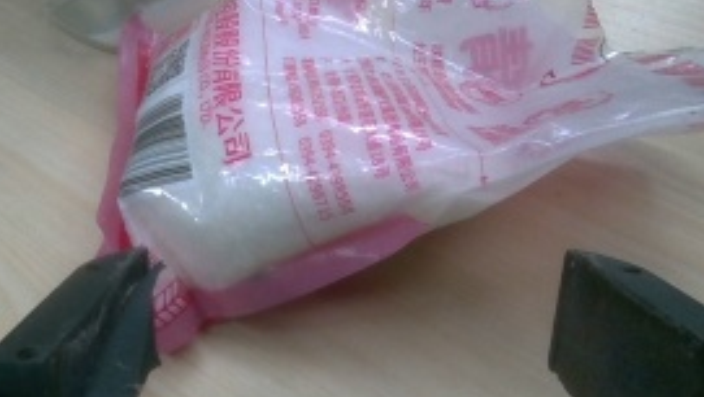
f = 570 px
### Compute the norm of the vector from pixel [300, 35] to the bag near [336, 112].
Options: 35 mm | 67 mm | 131 mm
35 mm

### How far into the scene is the bag near [336, 112], counting from the camera?
Options: 41 mm | 146 mm | 275 mm | 77 mm
146 mm

### Less than 70 mm from the camera: is that where pixel [159, 221] is?
Options: No | Yes
No

